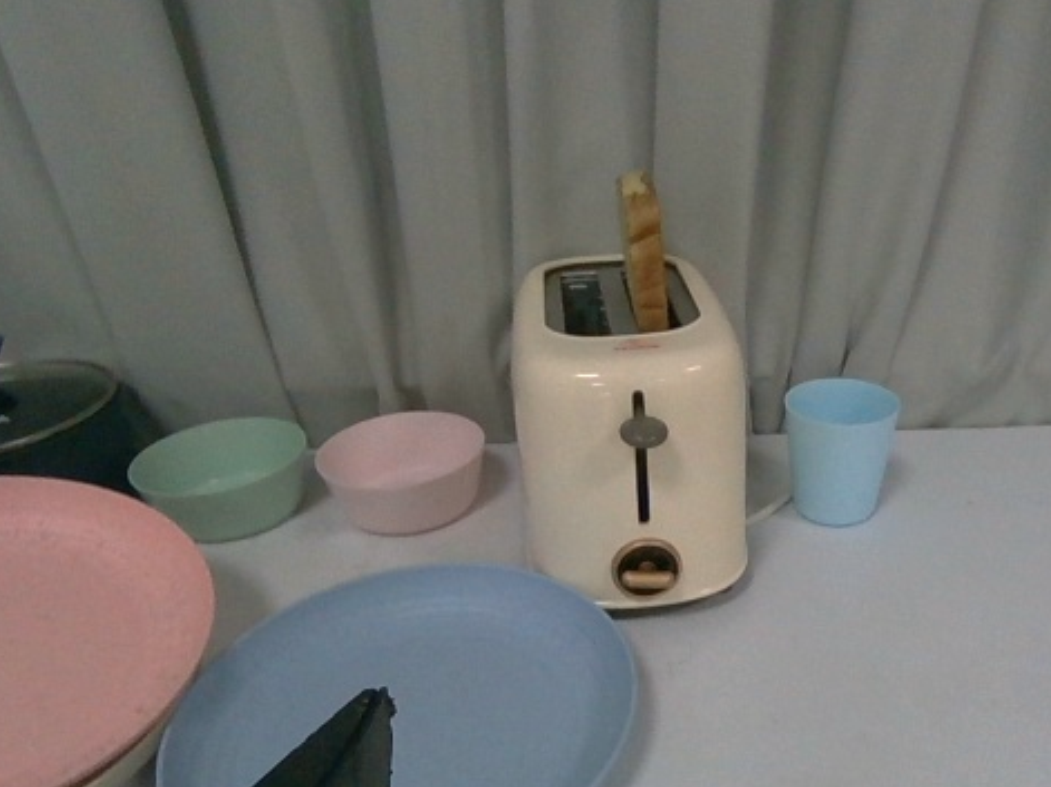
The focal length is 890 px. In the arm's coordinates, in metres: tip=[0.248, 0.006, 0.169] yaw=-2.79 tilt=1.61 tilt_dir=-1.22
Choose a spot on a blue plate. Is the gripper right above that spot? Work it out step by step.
Blue plate: pixel (413, 721)
Where the gripper would land: below the image
Offset right in the image ≈ -0.137 m
Offset up in the image ≈ 0.275 m
Image right, in the arm's axes = (cos(yaw), sin(yaw)) = (cos(-2.79), sin(-2.79)) = (-0.939, -0.344)
Image up, in the arm's axes = (-sin(yaw), cos(yaw)) = (0.344, -0.939)
Move = offset right × image right + offset up × image up = -0.137 × (-0.939, -0.344) + 0.275 × (0.344, -0.939) = (0.223, -0.211) m
New position = tip + move = (0.248, 0.006) + (0.223, -0.211) = (0.471, -0.205) m
Distance to move = √(0.223² + (-0.211)²) = 0.307 m
Lined up (within 0.02 m)? 0.307 ≥ 0.02, so no
